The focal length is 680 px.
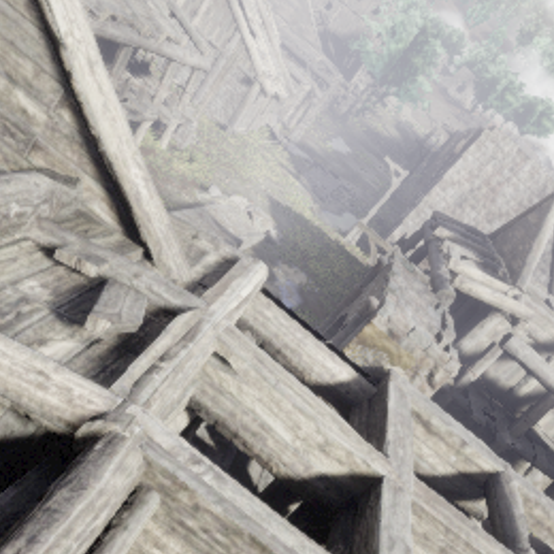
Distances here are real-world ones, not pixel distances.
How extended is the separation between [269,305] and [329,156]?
4559 cm

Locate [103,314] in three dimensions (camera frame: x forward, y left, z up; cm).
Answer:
(540, 134, -32)

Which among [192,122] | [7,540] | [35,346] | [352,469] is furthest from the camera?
[192,122]

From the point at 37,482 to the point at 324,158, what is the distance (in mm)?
48885

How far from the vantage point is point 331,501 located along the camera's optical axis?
655 centimetres

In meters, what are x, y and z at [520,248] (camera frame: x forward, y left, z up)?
(24.02, -8.60, 0.91)

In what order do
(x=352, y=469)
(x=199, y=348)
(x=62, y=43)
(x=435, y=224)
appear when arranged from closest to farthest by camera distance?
1. (x=199, y=348)
2. (x=352, y=469)
3. (x=62, y=43)
4. (x=435, y=224)

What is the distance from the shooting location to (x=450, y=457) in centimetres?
893

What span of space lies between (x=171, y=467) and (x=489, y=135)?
3366 cm

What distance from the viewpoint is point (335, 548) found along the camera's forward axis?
584cm

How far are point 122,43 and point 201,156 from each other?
8835mm

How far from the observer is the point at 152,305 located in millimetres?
6653

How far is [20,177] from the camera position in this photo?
6.73 m

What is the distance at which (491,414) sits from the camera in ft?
61.4

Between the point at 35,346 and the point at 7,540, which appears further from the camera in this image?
the point at 35,346

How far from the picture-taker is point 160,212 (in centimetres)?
764

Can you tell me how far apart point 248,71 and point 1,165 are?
33.0m

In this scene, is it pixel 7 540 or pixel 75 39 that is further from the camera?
pixel 75 39

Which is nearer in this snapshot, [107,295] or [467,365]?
[107,295]

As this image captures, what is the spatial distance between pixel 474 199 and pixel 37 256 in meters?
32.3

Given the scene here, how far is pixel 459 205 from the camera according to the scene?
3620 cm

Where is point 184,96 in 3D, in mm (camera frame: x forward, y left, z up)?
(30762, 3849, 7376)

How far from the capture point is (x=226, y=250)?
8.79m
